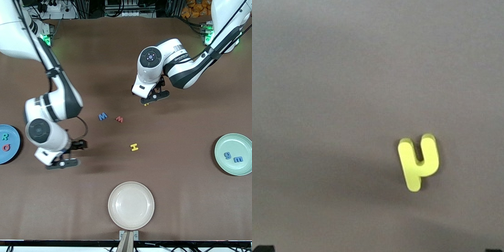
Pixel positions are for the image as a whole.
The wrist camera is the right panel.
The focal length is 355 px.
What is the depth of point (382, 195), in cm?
23.6
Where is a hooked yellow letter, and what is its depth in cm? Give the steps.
Location: (417, 164)
Edge pixels: (402, 166), (438, 159)
Span in pixels = sqrt((438 - 402)**2 + (166 - 159)**2) = 37 px
Actual span ~ 2.3 cm
Distance from the camera = focal length * actual span / span in pixels = 355 * 2.3 / 37 = 22.1 cm
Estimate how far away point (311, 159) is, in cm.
23.4
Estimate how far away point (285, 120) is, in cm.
22.8
